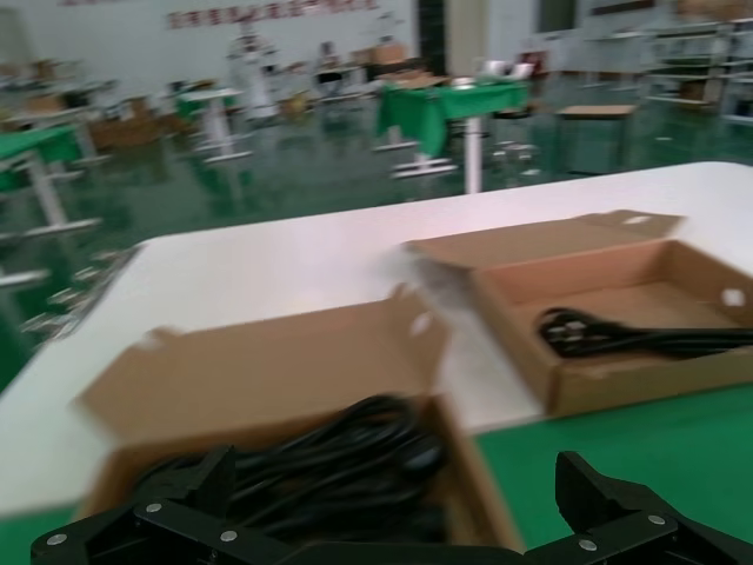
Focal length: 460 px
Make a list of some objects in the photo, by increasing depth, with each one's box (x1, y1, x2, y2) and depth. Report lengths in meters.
black cable: [135, 396, 445, 543]; 0.313 m
green tablecloth: [479, 386, 753, 547]; 0.339 m
open cardboard box: [79, 288, 522, 550]; 0.414 m
black cable: [538, 308, 753, 359]; 0.436 m
open cardboard box: [412, 211, 753, 416]; 0.532 m
wooden top stool: [555, 105, 638, 175]; 2.433 m
green tablecloth: [378, 82, 528, 157]; 2.694 m
open cardboard box: [378, 71, 449, 89]; 3.283 m
metal shelf rack: [642, 19, 753, 115]; 4.564 m
green tablecloth: [176, 95, 238, 120]; 5.555 m

